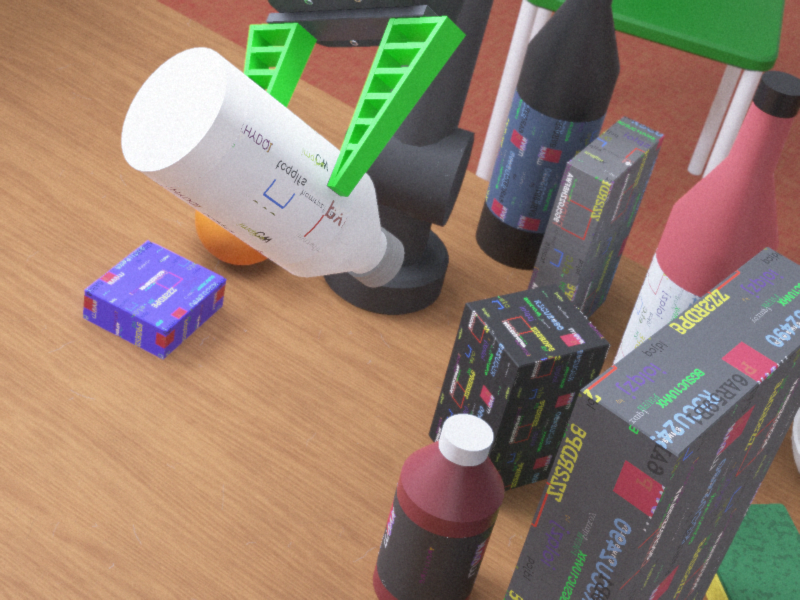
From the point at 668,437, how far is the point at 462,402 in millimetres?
343

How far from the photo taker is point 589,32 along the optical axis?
1083mm

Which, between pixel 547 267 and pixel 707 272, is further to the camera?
pixel 547 267

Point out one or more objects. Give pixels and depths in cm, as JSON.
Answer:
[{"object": "box", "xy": [520, 376], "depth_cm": 91.6}]

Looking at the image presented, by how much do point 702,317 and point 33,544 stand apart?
44.1cm

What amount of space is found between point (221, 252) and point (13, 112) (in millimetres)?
274

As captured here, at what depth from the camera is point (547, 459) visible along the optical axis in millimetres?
998

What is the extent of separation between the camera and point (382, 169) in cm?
105.7

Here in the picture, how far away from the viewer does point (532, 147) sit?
113.6cm

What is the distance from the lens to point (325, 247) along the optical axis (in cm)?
68.6

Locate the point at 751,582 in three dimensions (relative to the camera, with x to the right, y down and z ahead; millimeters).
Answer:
(232, 187, 936)

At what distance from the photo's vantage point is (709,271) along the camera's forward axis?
951 mm

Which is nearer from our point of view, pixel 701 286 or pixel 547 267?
pixel 701 286

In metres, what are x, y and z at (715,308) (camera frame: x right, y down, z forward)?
(0.162, 0.004, 0.728)

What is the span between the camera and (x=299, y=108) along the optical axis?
134.0 cm

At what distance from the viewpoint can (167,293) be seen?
105.1 cm

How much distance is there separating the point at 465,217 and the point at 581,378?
33.1 centimetres

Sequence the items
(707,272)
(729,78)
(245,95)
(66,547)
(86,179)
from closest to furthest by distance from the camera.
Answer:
(245,95) → (66,547) → (707,272) → (86,179) → (729,78)
